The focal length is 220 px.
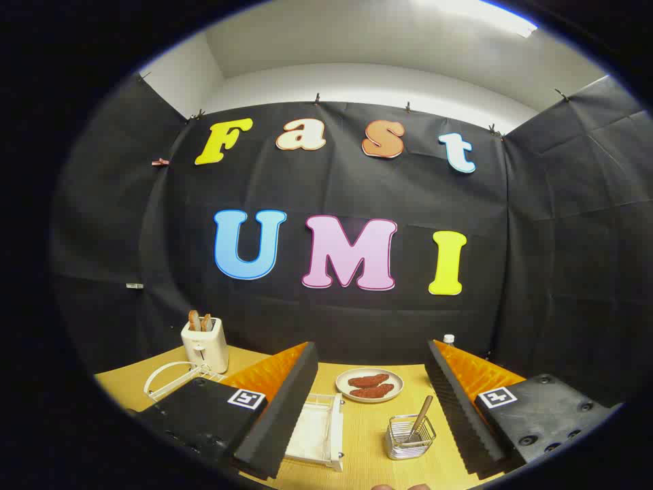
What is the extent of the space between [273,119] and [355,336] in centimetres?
122.5

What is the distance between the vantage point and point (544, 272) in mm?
563

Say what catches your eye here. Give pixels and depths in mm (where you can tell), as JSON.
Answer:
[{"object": "yellow worktop", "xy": [363, 442]}, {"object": "white dish rack", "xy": [169, 378]}, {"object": "small wire basket", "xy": [409, 439]}, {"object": "white tray", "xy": [315, 432]}, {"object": "spoon", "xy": [422, 415], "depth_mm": 263}, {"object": "toaster", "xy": [205, 345], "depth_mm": 516}]

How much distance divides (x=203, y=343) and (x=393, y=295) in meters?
0.70

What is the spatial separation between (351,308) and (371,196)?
0.52m

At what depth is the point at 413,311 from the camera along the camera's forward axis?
0.79m

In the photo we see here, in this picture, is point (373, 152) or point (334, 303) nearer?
point (334, 303)

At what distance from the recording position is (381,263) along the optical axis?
828 mm

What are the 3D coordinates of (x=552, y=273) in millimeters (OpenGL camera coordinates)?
(861, -118, -519)

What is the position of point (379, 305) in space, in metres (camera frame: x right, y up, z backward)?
(0.197, -0.264, -0.802)

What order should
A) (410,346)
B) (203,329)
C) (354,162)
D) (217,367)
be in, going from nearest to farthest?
(217,367) → (203,329) → (410,346) → (354,162)

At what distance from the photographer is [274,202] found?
2.915ft

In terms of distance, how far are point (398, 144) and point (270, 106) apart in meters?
0.75

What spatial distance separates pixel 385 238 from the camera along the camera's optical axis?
844 millimetres

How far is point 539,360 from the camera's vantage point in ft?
1.46

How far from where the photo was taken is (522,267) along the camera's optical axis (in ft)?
2.27

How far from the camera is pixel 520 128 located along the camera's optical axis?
0.68 meters

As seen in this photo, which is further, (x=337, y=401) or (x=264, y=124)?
(x=264, y=124)
